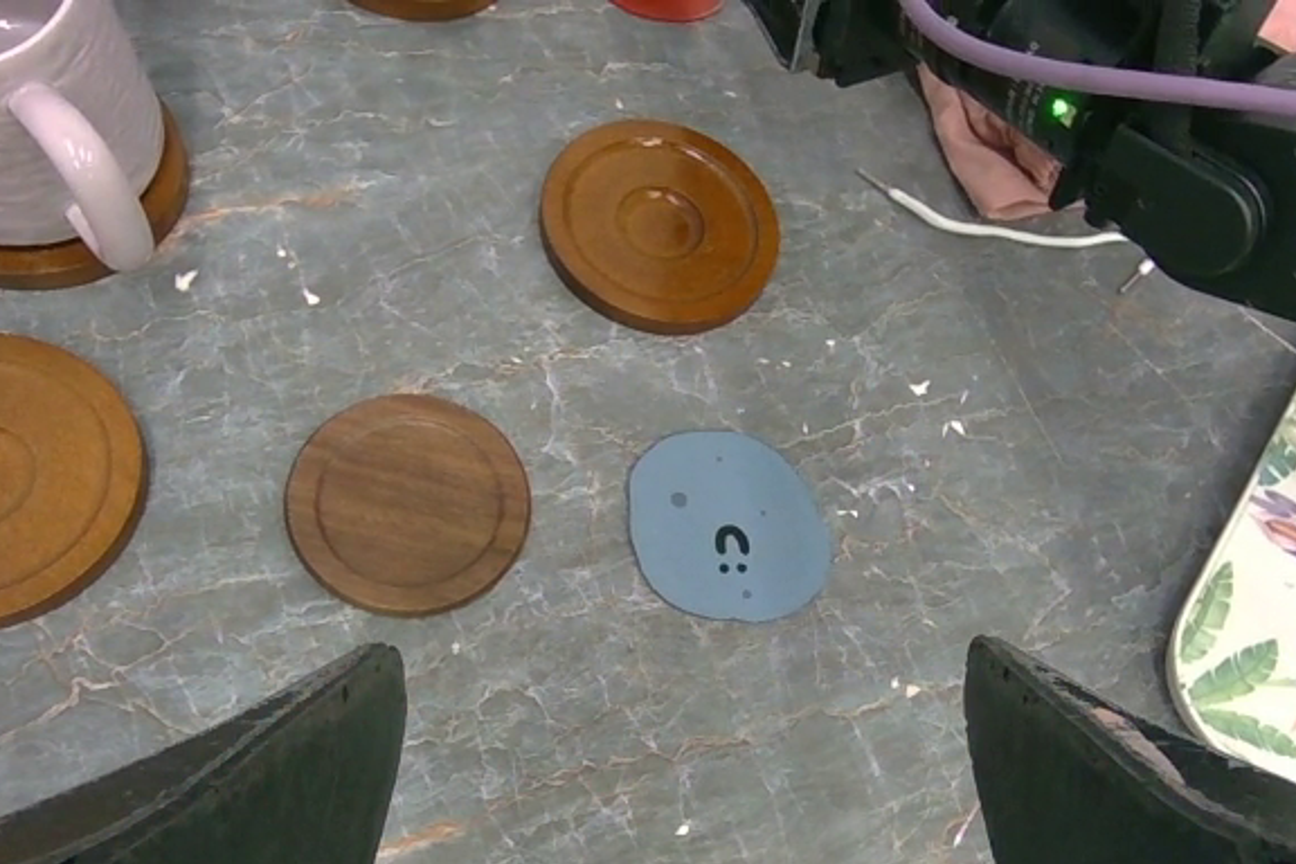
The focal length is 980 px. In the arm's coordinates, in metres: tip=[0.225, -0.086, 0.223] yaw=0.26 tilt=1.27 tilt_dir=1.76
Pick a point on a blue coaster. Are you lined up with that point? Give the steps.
Blue coaster: at (727, 523)
Where the gripper would land if it went straight down: (547, 818)
Gap right in the image ≈ 0.068 m
Gap up in the image ≈ 0.118 m
Image right, in the arm's axes = (cos(yaw), sin(yaw)) = (cos(0.26), sin(0.26)) = (0.966, 0.257)
Image up, in the arm's axes = (-sin(yaw), cos(yaw)) = (-0.257, 0.966)
Move = gap right × image right + gap up × image up = 0.068 × (0.966, 0.257) + 0.118 × (-0.257, 0.966) = (0.035, 0.131) m
Goal = tip + move = (0.225, -0.086) + (0.035, 0.131) = (0.260, 0.045) m
Length of the move = √(0.035² + 0.131²) = 0.136 m
Lined up (within 0.02 m)? 0.136 ≥ 0.02, so no
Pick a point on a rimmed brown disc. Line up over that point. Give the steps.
Rimmed brown disc: at (653, 212)
Where the gripper would land if it went straight down: (547, 818)
Gap right in the image ≈ 0.034 m
Gap up in the image ≈ 0.263 m
Image right, in the arm's axes = (cos(yaw), sin(yaw)) = (cos(0.26), sin(0.26)) = (0.966, 0.257)
Image up, in the arm's axes = (-sin(yaw), cos(yaw)) = (-0.257, 0.966)
Move = gap right × image right + gap up × image up = 0.034 × (0.966, 0.257) + 0.263 × (-0.257, 0.966) = (-0.035, 0.263) m
Goal = tip + move = (0.225, -0.086) + (-0.035, 0.263) = (0.190, 0.177) m
Length of the move = √((-0.035)² + 0.263²) = 0.265 m
Lined up to begin with (within 0.02 m)? 0.265 ≥ 0.02, so no
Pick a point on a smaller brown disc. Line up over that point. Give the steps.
Smaller brown disc: at (408, 489)
Where the gripper would land if it went straight down: (547, 818)
Gap right in the image ≈ -0.059 m
Gap up in the image ≈ 0.118 m
Image right, in the arm's axes = (cos(yaw), sin(yaw)) = (cos(0.26), sin(0.26)) = (0.966, 0.257)
Image up, in the arm's axes = (-sin(yaw), cos(yaw)) = (-0.257, 0.966)
Move = gap right × image right + gap up × image up = -0.059 × (0.966, 0.257) + 0.118 × (-0.257, 0.966) = (-0.087, 0.099) m
Goal = tip + move = (0.225, -0.086) + (-0.087, 0.099) = (0.138, 0.013) m
Length of the move = √((-0.087)² + 0.099²) = 0.132 m
Lined up to begin with (within 0.02 m)? 0.132 ≥ 0.02, so no
